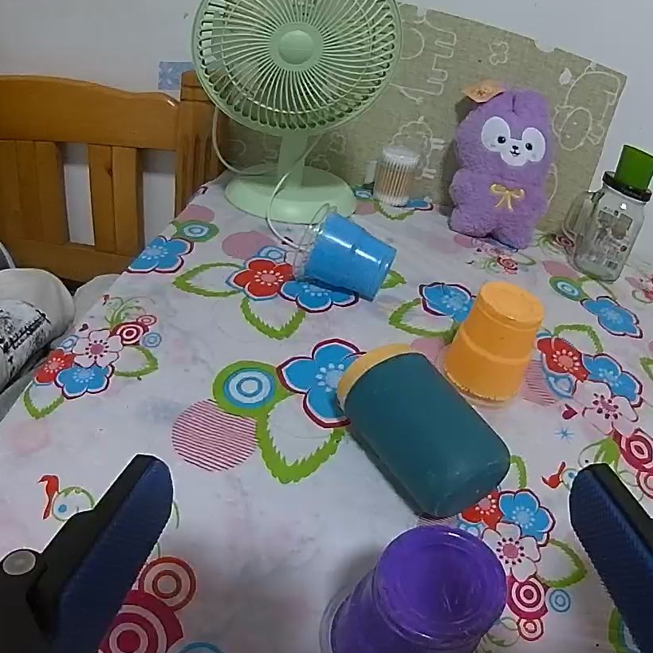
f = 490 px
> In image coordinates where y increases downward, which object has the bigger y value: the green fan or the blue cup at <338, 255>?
the blue cup
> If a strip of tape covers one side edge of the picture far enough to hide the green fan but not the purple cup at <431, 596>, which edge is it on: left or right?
left
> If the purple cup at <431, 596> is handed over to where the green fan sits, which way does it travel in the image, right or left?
left
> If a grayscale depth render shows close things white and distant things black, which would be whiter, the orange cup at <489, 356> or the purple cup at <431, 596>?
the purple cup
